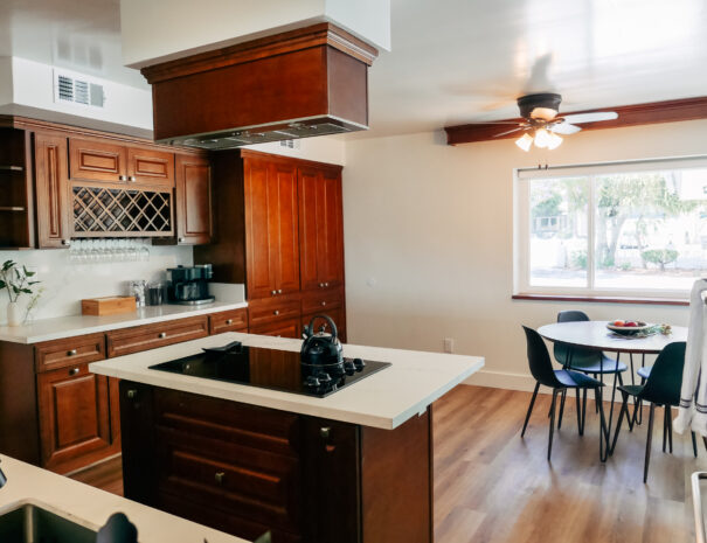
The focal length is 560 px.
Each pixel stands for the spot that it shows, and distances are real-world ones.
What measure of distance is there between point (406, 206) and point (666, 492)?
11.0 feet

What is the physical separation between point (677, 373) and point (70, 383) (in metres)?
3.56

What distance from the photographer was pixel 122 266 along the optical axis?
4.40 m

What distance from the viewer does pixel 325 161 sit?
5.61 meters

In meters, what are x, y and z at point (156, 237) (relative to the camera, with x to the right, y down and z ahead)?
(-1.58, -0.27, 4.45)

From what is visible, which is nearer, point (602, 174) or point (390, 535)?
point (390, 535)

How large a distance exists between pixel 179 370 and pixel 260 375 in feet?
1.25

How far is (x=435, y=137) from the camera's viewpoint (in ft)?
17.6

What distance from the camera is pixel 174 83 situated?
7.55 feet

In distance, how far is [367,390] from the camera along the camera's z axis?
6.57ft

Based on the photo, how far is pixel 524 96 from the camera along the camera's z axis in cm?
405

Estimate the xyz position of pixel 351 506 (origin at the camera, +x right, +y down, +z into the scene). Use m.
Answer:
(-0.01, 0.79, 1.88)

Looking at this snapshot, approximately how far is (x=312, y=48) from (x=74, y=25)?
138cm

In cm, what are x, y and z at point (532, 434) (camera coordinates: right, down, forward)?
(128, 117, 397)

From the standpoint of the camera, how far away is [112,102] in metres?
3.54

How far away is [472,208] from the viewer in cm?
524

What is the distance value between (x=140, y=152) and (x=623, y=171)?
154 inches

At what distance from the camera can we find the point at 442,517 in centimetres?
286

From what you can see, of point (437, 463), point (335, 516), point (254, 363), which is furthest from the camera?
point (437, 463)

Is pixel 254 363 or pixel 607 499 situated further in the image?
pixel 607 499

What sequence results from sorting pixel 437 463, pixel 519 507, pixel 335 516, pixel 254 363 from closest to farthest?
pixel 335 516 < pixel 254 363 < pixel 519 507 < pixel 437 463

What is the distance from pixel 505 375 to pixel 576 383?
160 cm

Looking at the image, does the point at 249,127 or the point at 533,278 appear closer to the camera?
the point at 249,127
